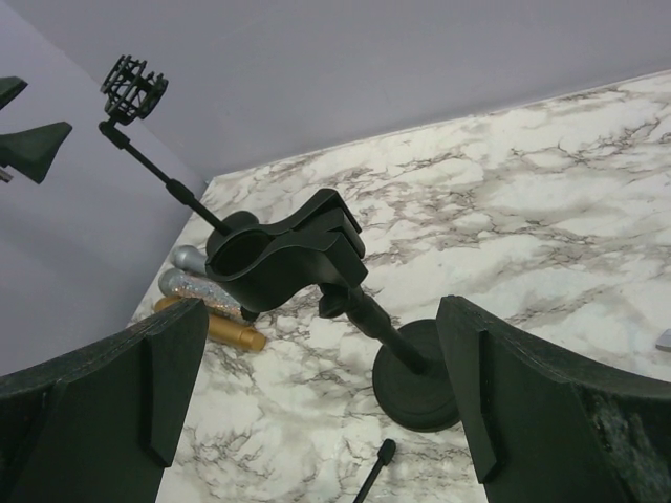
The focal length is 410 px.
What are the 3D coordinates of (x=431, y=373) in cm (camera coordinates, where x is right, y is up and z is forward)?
(8.7, -11.2, 38.5)

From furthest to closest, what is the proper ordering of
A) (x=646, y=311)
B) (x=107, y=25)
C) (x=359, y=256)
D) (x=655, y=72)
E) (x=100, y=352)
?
1. (x=107, y=25)
2. (x=655, y=72)
3. (x=646, y=311)
4. (x=359, y=256)
5. (x=100, y=352)

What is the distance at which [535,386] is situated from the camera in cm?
7.8

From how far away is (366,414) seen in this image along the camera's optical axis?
16.27 inches

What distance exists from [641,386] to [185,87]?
80.8cm

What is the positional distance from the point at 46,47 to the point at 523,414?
92.8 cm

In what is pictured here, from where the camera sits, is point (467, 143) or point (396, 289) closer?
point (396, 289)

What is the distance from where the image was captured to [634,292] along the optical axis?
1.147 feet

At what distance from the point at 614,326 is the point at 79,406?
15.33 inches

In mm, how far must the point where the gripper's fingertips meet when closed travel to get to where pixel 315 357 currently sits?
354

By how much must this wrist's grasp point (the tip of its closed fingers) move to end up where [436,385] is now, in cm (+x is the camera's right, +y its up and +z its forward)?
(9.6, -10.1, 22.8)

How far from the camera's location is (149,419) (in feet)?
0.34

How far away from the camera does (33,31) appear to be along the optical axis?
2.301ft

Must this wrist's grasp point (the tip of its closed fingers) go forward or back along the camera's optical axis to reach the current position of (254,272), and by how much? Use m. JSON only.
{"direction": "forward", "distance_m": 0.097}

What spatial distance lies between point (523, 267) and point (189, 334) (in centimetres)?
37.0

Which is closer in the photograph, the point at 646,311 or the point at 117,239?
the point at 646,311

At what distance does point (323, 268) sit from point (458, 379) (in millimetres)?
126

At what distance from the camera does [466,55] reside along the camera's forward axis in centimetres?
53.3

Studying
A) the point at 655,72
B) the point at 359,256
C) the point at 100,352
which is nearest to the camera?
the point at 100,352

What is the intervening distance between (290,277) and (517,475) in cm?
18.4

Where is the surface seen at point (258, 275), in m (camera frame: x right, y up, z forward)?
(-0.048, -0.013, 0.248)

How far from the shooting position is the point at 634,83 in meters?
0.48

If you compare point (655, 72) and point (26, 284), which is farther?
point (26, 284)

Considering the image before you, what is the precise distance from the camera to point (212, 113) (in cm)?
77.1

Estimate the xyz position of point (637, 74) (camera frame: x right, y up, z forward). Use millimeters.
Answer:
(358, 214, 486)

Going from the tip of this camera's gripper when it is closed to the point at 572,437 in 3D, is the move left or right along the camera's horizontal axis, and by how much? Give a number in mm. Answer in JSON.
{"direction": "right", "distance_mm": 44}

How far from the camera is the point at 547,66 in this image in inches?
20.20
